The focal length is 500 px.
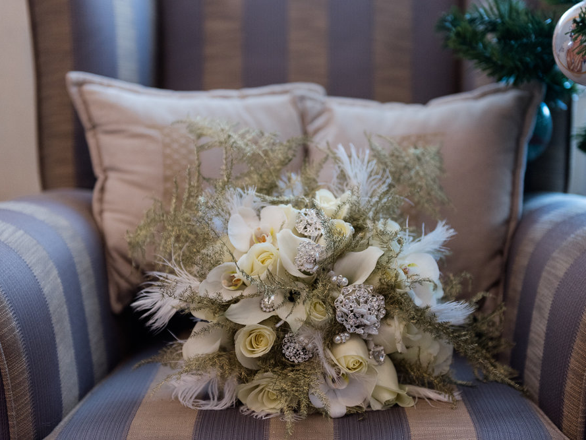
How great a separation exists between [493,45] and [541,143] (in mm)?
228

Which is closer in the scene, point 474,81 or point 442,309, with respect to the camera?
point 442,309

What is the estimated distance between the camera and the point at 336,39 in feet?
4.19

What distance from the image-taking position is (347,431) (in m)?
0.61

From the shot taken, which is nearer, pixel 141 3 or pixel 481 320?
pixel 481 320

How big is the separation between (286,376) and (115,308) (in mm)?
417

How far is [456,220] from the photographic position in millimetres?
922

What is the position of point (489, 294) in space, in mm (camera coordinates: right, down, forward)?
(272, 103, 688)

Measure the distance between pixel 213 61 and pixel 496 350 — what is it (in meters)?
0.95

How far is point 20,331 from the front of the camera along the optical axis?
0.63m

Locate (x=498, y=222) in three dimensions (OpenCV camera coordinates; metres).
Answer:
(0.38, 0.00, 0.92)

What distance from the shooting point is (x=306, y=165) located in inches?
31.5

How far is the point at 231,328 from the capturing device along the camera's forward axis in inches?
26.1

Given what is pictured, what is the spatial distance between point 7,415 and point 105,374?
0.25m

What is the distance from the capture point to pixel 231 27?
1.28 meters

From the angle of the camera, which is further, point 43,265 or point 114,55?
point 114,55

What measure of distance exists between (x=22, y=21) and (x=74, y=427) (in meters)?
1.21

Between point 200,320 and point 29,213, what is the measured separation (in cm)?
34

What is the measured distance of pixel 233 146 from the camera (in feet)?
2.43

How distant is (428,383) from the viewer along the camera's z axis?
28.6 inches

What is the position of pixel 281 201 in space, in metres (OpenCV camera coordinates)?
(-0.02, -0.03, 0.71)
